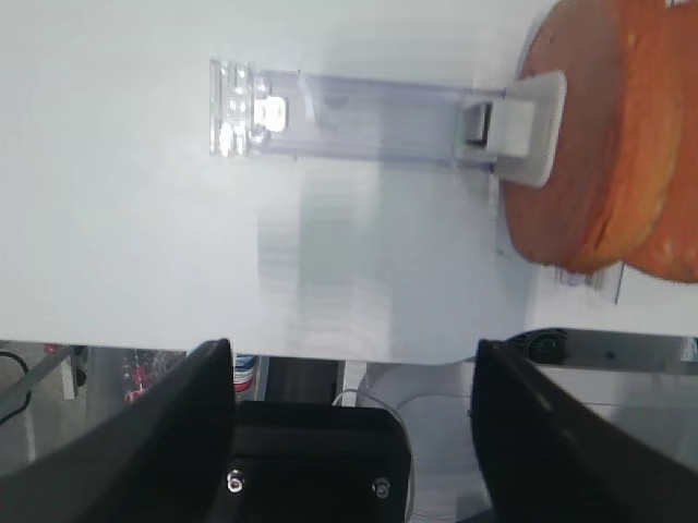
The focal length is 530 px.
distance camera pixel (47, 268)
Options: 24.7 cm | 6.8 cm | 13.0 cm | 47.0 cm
24.7 cm
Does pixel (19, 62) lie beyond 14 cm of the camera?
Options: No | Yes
Yes
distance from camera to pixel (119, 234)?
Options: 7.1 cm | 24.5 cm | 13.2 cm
24.5 cm
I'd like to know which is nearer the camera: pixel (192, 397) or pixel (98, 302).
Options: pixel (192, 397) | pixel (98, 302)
pixel (192, 397)
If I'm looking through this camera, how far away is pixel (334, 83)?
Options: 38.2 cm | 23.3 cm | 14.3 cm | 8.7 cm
23.3 cm
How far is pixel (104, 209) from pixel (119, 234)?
1.3 cm.
